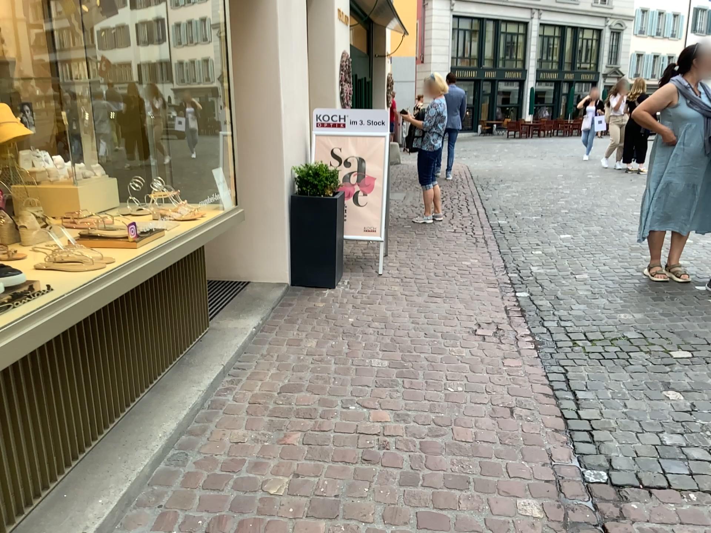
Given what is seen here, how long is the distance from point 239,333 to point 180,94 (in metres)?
1.91

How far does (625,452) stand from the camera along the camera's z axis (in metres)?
2.43

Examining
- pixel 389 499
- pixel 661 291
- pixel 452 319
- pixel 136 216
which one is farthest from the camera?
pixel 661 291

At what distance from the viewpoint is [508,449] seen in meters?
2.46

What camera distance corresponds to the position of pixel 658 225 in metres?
4.36

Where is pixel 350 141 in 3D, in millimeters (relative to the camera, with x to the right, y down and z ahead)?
(3, -1049, 4930)

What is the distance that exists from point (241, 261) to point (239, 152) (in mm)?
810

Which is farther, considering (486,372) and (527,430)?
(486,372)

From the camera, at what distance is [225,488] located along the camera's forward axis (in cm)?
220

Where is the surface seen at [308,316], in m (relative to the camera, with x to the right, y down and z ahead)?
(-0.28, 0.33, 3.93)

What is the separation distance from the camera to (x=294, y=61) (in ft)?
14.4

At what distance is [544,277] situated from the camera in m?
4.75

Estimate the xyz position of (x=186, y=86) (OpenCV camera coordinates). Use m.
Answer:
(-1.17, -1.30, 4.23)

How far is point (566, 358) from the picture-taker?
131 inches

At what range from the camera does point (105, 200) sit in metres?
3.06

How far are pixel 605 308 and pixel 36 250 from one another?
3.50m

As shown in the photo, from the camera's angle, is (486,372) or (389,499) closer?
(389,499)

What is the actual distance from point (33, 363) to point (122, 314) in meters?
0.56

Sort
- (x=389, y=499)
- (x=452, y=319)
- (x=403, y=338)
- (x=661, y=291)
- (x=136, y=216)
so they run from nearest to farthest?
(x=389, y=499) → (x=136, y=216) → (x=403, y=338) → (x=452, y=319) → (x=661, y=291)

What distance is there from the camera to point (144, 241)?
2387mm

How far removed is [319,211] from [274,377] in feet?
5.43

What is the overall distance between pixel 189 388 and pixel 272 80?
2.28m

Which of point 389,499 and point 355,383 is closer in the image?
point 389,499
